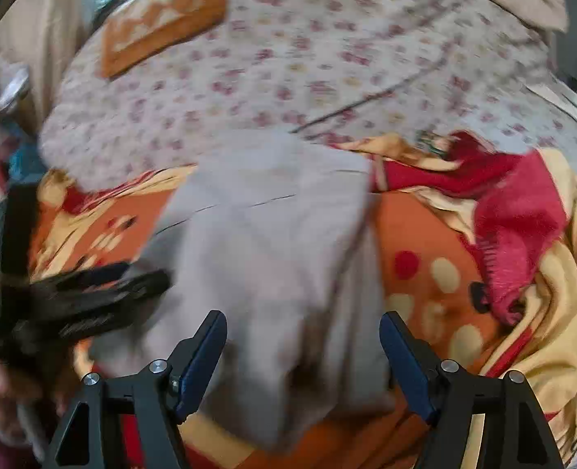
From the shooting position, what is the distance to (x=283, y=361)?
0.108m

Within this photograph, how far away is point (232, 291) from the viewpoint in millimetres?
144

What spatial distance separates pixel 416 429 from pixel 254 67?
0.546 meters

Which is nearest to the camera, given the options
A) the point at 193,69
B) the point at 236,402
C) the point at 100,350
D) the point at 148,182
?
the point at 236,402

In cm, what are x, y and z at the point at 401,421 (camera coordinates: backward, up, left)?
(-10.7, -10.9, -6.6)

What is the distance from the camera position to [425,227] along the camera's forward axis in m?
0.230

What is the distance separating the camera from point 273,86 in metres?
0.398

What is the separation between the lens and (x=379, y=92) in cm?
35.5

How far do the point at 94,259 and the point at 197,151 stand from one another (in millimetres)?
283

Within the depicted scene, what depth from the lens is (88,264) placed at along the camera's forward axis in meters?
0.317

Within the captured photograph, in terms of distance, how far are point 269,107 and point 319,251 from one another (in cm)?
35.0

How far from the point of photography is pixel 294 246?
0.513 feet

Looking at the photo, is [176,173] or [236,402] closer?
[236,402]

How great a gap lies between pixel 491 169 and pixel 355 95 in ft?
0.822

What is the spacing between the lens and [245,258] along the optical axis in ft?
0.516

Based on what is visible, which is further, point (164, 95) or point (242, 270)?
point (164, 95)

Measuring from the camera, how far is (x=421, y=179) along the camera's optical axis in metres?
0.277

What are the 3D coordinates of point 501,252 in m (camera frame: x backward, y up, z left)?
(-0.163, -0.012, -0.186)

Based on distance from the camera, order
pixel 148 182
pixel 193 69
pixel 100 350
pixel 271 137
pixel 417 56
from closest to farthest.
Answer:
pixel 100 350, pixel 271 137, pixel 417 56, pixel 193 69, pixel 148 182

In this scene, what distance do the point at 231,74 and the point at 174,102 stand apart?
0.457 feet

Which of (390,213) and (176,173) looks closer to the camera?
(390,213)

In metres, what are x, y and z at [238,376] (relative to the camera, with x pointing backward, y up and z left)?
(-0.112, -0.072, 0.026)

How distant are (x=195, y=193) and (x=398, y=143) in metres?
0.288
